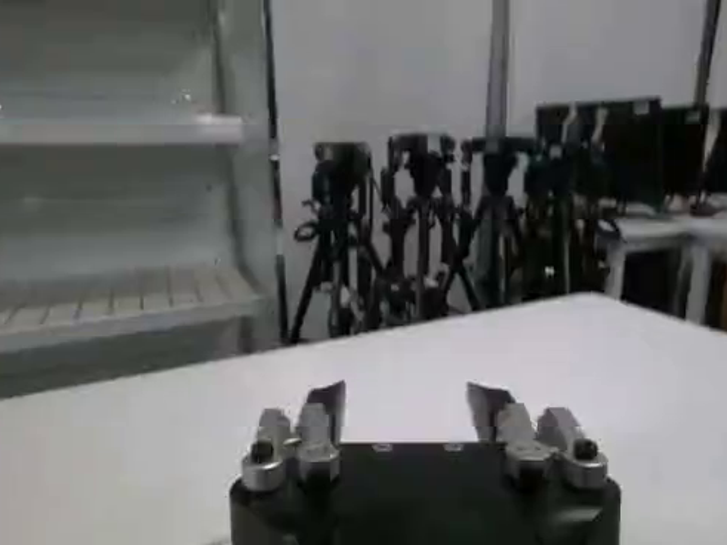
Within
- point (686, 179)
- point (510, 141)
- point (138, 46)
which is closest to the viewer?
point (138, 46)

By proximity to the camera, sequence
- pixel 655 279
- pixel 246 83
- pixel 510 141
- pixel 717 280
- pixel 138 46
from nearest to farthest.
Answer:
pixel 246 83, pixel 138 46, pixel 510 141, pixel 655 279, pixel 717 280

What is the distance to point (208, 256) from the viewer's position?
1369 millimetres

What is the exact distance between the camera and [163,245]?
132.2 cm

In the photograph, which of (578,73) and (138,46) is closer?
(138,46)

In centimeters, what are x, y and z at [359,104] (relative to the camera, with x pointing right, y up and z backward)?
(-1.5, 58.0, -169.6)

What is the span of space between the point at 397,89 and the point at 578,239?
811 millimetres

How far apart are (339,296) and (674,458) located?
2.984ft

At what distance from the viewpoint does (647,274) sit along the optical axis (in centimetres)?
197.7

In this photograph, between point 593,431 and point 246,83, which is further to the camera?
point 246,83

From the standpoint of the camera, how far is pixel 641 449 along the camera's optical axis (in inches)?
16.04

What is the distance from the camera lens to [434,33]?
175.2cm

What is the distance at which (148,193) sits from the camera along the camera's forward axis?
4.211 feet

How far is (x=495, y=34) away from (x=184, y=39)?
45.79 inches

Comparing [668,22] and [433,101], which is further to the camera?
[668,22]

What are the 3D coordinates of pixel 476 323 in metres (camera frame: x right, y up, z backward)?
(0.167, -0.076, -0.717)

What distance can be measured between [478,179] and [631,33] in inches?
46.64

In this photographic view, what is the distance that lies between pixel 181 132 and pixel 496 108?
1.349m

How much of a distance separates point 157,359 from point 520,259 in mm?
1078

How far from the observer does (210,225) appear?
4.462 ft

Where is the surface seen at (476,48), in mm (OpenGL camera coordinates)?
(426, 847, -1837)

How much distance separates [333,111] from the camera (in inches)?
65.44

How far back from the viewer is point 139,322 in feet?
3.175
